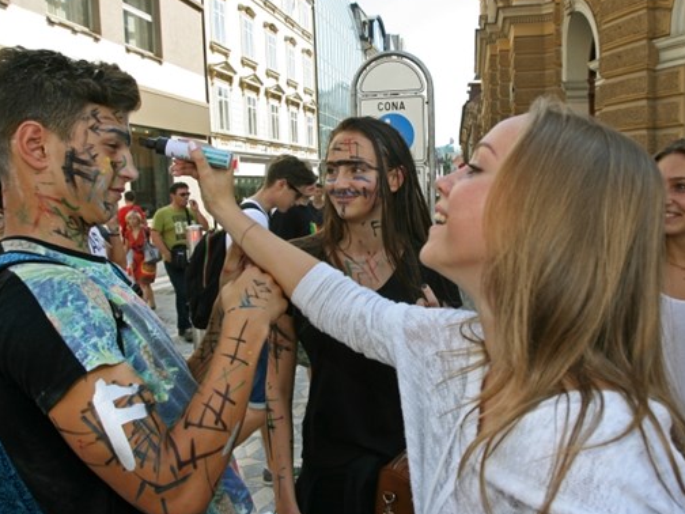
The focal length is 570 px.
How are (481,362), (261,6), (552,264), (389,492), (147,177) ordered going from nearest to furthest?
(552,264) → (481,362) → (389,492) → (147,177) → (261,6)

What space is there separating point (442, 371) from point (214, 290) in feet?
4.45

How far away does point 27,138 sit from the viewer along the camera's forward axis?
4.01 ft

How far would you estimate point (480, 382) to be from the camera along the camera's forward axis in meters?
1.08

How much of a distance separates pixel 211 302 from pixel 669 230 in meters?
1.75

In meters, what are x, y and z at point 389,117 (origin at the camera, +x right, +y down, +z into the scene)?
(0.47, -1.38, 5.65)

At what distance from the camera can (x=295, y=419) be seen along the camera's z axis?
448cm

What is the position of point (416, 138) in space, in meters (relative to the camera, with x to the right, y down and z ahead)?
(0.75, -1.20, 5.75)

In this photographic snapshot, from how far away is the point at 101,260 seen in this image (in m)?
1.31

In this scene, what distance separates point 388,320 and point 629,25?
7850 millimetres

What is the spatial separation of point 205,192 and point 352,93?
4.51m

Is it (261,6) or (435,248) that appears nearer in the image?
(435,248)

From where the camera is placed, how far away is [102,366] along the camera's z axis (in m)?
1.00

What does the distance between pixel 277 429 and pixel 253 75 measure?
28.3 meters

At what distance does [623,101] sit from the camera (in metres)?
7.72

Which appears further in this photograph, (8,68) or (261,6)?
(261,6)

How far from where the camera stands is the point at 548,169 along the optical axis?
967mm

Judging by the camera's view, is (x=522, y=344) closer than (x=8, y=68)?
Yes

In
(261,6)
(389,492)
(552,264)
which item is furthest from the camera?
(261,6)

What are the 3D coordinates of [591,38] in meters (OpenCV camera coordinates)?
(4.79, -4.18, 10.85)

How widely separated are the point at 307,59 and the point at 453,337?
4131 cm

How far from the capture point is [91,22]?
15908 millimetres

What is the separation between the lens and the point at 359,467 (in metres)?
1.79
